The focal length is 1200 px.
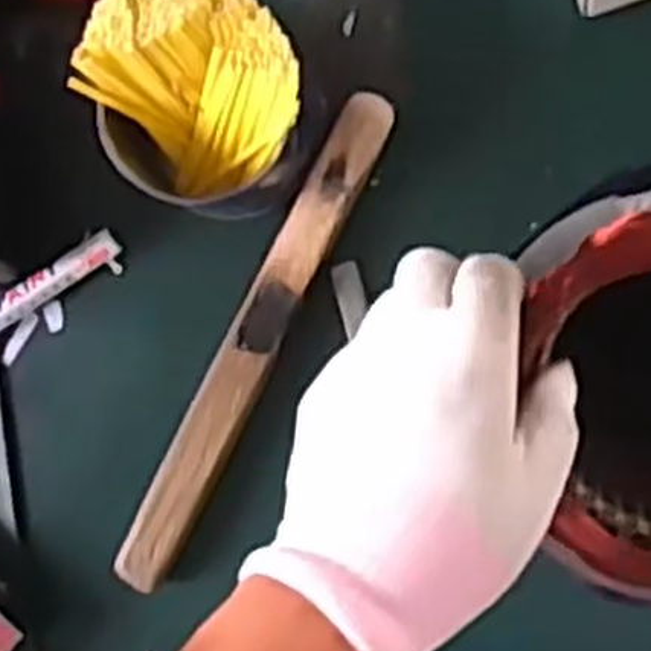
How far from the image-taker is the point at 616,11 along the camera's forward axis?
1.929 ft

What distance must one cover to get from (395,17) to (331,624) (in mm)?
355

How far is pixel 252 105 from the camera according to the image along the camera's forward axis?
0.569 meters

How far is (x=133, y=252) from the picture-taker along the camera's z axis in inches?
25.89

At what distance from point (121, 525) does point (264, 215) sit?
0.593ft

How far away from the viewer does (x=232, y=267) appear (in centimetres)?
63.2

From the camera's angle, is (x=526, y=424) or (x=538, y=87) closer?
(x=526, y=424)

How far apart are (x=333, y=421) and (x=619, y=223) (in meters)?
0.134

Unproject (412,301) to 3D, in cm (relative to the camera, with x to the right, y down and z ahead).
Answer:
(3.1, -0.9, 43.4)

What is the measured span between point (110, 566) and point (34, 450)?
7.7cm

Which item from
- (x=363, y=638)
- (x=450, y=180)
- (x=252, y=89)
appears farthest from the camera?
(x=450, y=180)

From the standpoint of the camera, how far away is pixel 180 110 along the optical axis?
58.9 cm

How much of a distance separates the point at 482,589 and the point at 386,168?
0.281 metres

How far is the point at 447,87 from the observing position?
0.617m

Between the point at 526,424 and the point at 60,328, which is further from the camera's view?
the point at 60,328

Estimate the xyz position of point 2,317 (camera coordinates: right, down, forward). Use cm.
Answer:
(-17.5, -0.5, 65.9)

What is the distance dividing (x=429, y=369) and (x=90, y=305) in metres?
0.304

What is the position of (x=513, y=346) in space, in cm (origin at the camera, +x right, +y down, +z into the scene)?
(6.5, 0.7, 41.3)

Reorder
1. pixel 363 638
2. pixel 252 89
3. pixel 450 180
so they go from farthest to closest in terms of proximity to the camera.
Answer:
1. pixel 450 180
2. pixel 252 89
3. pixel 363 638

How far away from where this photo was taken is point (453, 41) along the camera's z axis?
0.615m

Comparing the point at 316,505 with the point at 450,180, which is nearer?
the point at 316,505

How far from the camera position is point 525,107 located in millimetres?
609

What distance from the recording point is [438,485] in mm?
395
